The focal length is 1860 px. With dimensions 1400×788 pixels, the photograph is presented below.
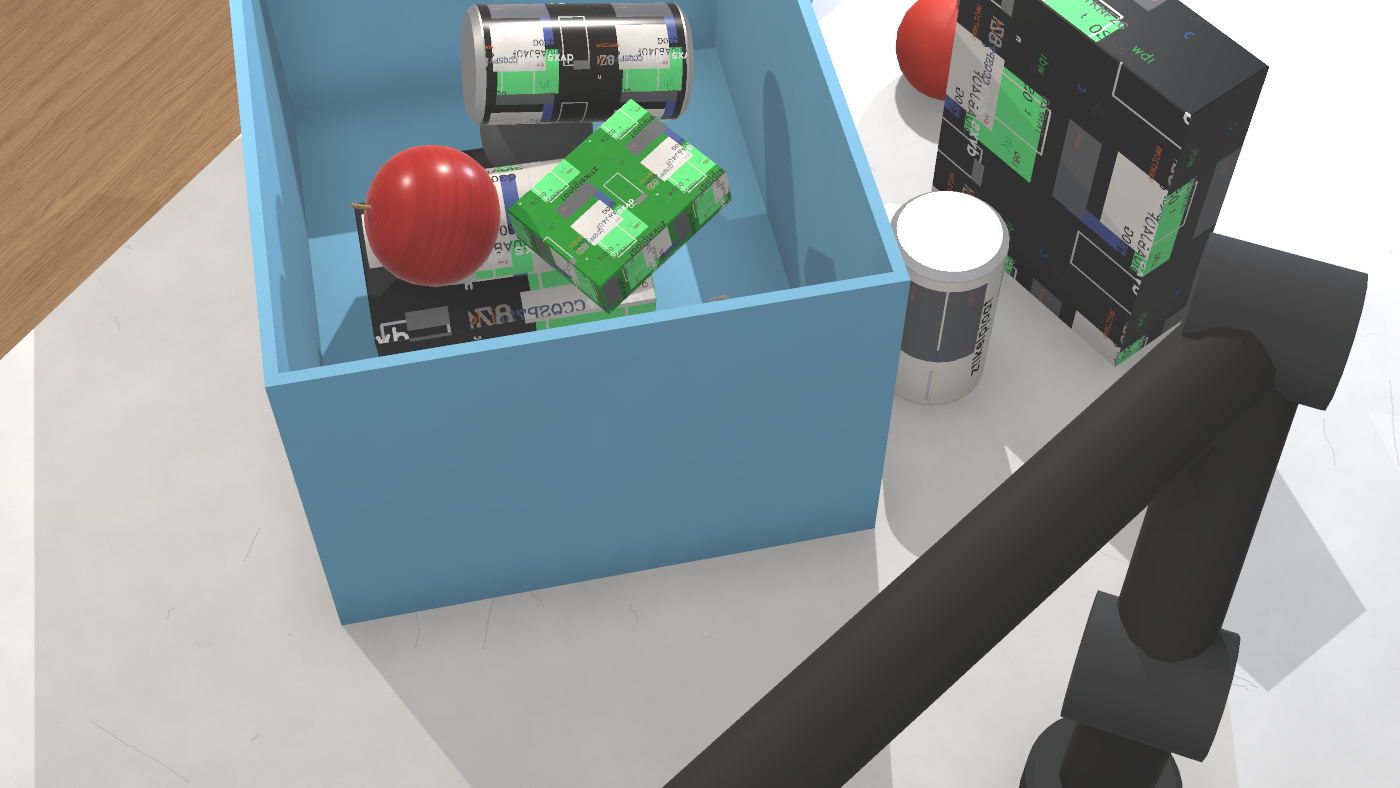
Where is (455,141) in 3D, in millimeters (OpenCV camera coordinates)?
(-160, -165, 1219)

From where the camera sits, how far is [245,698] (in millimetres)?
986

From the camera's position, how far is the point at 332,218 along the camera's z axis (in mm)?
1180

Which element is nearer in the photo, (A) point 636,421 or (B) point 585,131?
(A) point 636,421

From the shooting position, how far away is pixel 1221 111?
3.157 feet

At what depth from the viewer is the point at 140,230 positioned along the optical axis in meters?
1.178

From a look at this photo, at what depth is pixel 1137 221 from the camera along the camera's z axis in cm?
102.2

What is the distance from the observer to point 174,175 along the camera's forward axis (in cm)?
217.7

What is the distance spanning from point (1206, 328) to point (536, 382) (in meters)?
0.308

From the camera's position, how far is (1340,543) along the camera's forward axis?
1043 millimetres

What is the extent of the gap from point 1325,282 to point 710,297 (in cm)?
46.7

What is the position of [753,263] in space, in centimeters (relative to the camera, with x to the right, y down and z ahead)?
(3.3, -8.1, 115.8)

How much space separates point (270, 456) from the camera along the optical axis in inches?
42.40

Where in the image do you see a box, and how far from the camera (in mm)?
[620,205], 972 mm

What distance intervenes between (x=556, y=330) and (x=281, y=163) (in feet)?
0.947

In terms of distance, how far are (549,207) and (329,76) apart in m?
0.312

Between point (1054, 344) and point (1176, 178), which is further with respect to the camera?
point (1054, 344)
